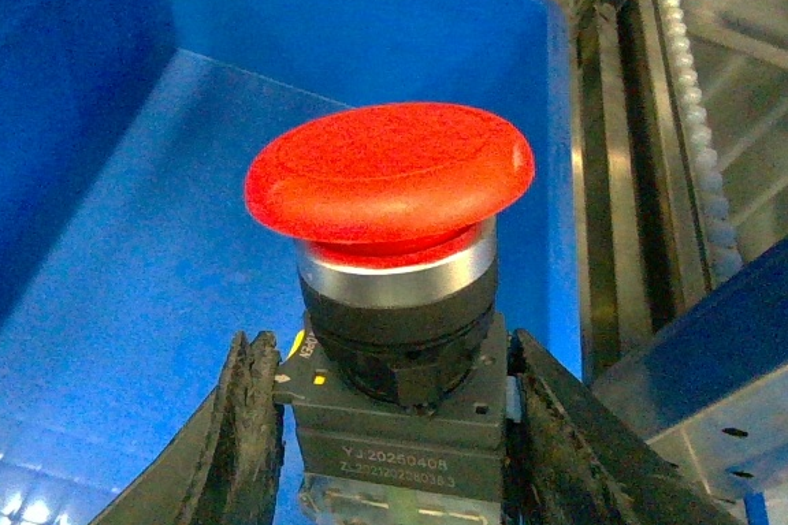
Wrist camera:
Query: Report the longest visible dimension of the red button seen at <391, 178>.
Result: 3.7 cm
